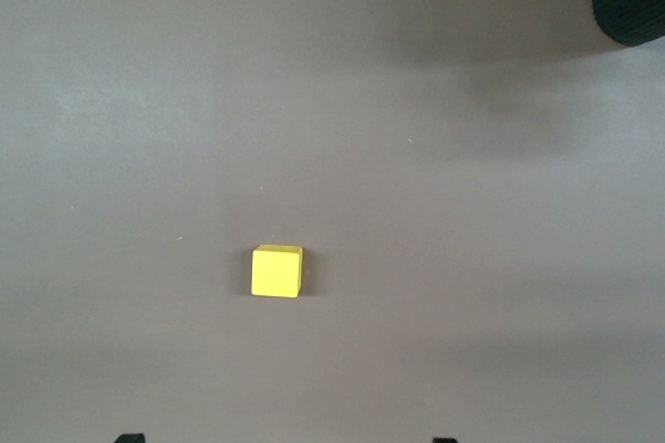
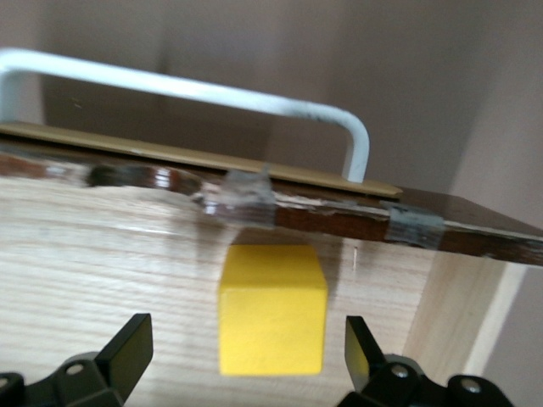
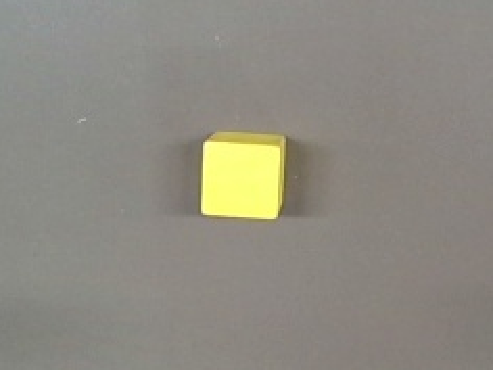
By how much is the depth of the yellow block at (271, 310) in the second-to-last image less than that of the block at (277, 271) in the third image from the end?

36.8 centimetres

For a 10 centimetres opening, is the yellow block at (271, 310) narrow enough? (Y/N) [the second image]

Y

